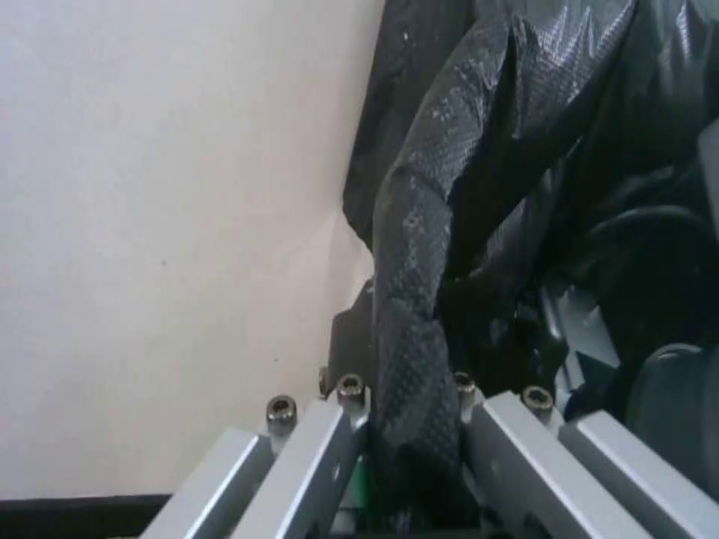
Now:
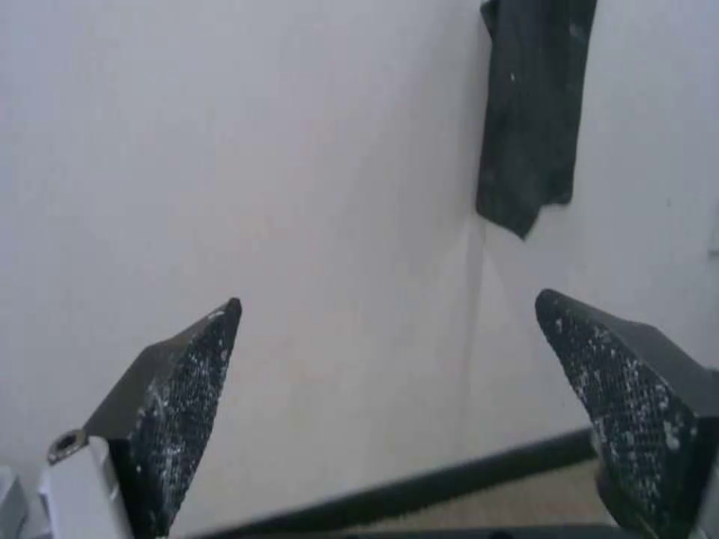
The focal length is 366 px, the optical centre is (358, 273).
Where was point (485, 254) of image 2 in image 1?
[349, 265]
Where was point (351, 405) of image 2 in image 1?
[151, 399]
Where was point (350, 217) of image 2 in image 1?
[155, 158]
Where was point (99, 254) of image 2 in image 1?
out of view
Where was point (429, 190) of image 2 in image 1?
[277, 159]
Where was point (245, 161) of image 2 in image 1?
out of view
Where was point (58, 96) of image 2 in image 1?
out of view
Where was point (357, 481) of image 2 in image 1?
[158, 487]
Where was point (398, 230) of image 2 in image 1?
[227, 199]
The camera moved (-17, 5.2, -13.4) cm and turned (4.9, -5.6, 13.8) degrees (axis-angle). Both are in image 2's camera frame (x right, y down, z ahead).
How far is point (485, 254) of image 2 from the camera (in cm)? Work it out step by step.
Match in image 1: (349, 265)
Lens distortion: small
Without the rotation = (349, 265) rotated by (-4.9, 5.6, -13.8) degrees = (387, 294)
Shift in x = 387 - 485 = -98 px
Pixels from centre = 387 - 358 = 29 px
Depth = (focal length * move right - pixels from centre * move ahead) / shift = (366 * (-17) - 29 * (-13.4)) / (-98) = (-6222 - (-388.6)) / (-98) = -5833.4 / (-98) = 59.5 cm
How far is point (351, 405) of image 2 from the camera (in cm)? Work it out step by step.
Match in image 1: (151, 399)
Lens distortion: small, but non-square pixels can throw off triangulation
Depth ~ 61.3 cm
